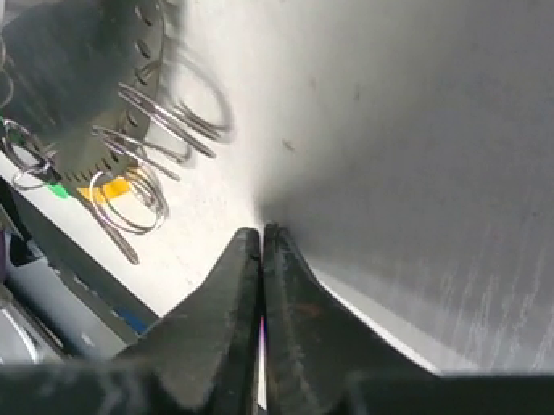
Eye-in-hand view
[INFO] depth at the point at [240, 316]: 3.7 inches
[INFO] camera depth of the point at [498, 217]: 3.7 inches
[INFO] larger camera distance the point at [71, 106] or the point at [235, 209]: the point at [71, 106]
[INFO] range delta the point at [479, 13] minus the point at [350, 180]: -1.6 inches
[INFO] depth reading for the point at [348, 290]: 5.5 inches
